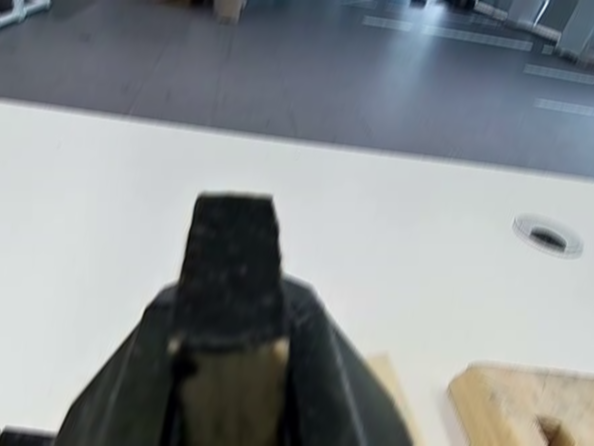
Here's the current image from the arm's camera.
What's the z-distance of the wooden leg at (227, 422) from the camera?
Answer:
58 mm
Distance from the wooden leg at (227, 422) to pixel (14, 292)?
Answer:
227 mm
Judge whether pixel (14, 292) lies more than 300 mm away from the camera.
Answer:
No
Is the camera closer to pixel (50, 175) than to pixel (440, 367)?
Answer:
No
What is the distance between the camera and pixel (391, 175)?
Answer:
449 mm
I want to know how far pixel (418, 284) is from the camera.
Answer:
309 mm
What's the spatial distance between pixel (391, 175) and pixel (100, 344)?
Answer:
338 mm
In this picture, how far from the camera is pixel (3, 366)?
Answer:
183 mm
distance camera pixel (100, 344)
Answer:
206 mm
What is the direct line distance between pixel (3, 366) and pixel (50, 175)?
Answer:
187 mm
